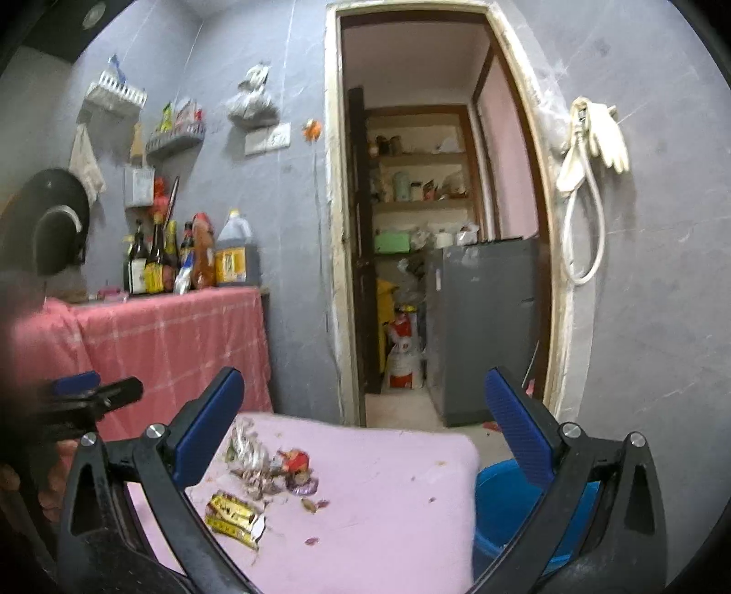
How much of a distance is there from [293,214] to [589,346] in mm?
1059

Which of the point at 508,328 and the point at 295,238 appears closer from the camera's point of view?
the point at 295,238

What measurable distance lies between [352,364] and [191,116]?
1087 mm

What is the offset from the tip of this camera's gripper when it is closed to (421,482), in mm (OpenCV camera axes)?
(75, 203, 154)

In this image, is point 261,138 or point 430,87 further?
point 430,87

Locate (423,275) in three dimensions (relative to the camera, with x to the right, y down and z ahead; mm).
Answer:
(393, -90, 1715)

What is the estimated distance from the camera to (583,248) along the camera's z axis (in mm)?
674

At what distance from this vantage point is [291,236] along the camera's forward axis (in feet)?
2.718

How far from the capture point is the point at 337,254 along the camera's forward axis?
822 millimetres

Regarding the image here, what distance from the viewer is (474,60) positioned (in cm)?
135.7

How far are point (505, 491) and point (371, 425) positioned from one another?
99.2cm

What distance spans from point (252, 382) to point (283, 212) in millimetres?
512

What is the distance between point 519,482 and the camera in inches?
14.76

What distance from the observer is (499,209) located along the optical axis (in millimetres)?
1687

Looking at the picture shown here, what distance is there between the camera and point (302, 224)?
0.822 metres

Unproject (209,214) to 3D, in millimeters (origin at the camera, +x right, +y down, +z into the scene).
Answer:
(-534, -267, 865)

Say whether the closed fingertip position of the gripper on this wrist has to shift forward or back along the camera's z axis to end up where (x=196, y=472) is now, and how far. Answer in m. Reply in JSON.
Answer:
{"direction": "back", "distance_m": 0.065}

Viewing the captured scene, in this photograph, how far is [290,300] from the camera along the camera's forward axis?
84.3cm

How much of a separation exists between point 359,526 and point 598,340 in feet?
2.876

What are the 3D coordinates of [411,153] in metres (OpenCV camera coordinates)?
(0.395, -1.040, 1.939)

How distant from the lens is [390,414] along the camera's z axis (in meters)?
1.400

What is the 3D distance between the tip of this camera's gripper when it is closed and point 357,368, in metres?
0.791

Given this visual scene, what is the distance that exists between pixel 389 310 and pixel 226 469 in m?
1.497

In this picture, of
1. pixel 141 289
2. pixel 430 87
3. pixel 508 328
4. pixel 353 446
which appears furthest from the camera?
pixel 430 87

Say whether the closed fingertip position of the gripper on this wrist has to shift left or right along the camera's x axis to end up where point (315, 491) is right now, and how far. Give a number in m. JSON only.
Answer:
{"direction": "left", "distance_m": 0.058}

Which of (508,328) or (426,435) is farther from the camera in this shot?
(508,328)

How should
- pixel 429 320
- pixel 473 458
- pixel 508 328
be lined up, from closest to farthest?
pixel 473 458 → pixel 508 328 → pixel 429 320
